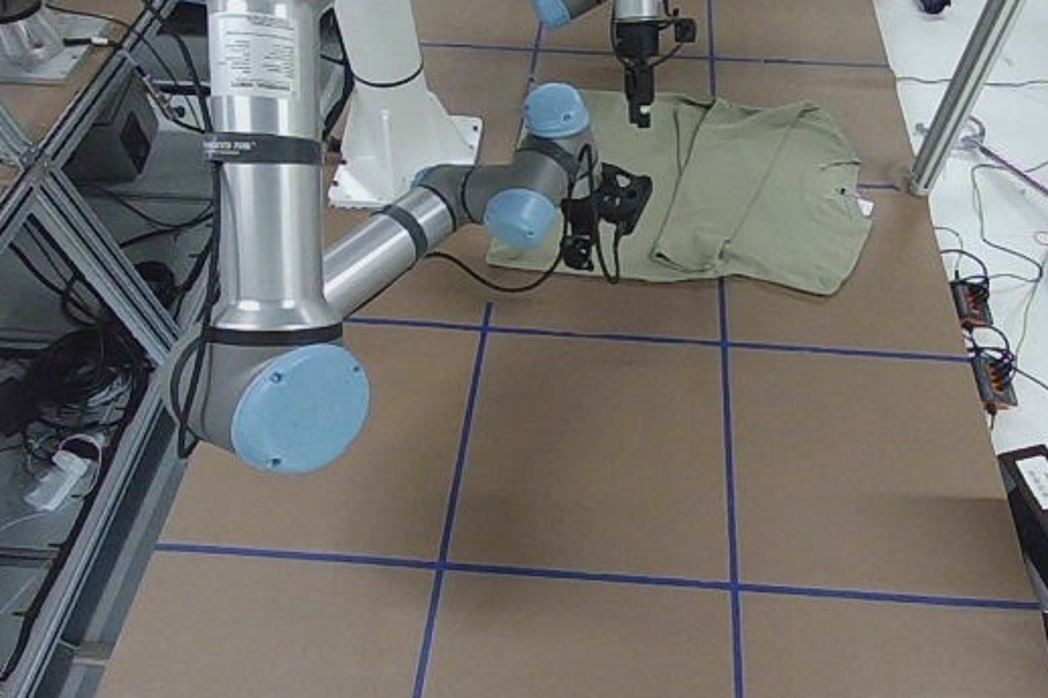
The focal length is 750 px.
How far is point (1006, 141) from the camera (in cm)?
169.8
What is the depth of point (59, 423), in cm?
194.0
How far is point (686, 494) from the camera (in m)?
1.084
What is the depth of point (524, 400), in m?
1.170
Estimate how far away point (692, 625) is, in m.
0.977
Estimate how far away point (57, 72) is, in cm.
167.6
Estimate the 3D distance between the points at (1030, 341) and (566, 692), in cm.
104.7
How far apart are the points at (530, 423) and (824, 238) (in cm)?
64.9
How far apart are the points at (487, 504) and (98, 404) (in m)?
1.459
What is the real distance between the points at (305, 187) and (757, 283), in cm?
86.9
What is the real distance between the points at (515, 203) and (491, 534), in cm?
46.4
